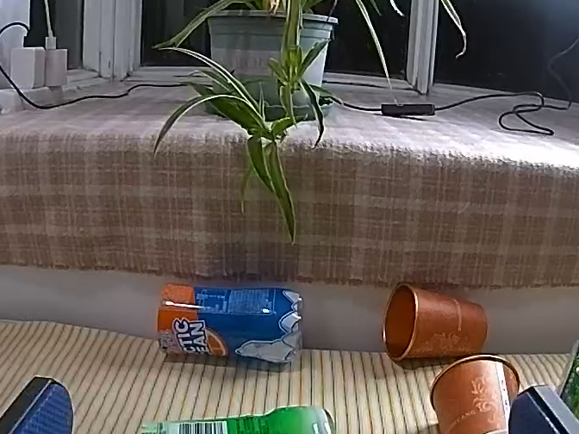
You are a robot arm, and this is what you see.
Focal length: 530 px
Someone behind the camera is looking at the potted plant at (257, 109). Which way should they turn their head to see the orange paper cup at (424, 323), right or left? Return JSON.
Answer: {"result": "right"}
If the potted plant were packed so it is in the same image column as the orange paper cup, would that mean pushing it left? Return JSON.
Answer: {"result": "no"}
